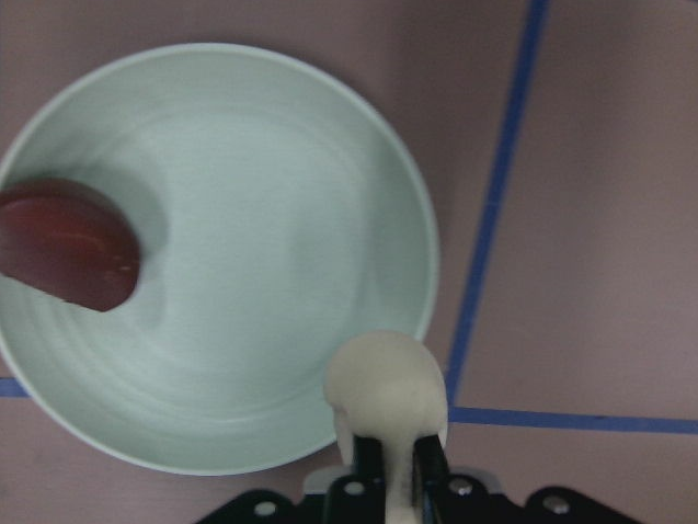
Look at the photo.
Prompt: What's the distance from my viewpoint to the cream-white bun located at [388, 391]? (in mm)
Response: 146 mm

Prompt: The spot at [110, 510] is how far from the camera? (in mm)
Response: 278 mm

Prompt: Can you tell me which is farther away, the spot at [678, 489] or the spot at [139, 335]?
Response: The spot at [678, 489]

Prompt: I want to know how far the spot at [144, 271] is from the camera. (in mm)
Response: 245 mm

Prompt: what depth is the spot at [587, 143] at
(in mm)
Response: 261 mm

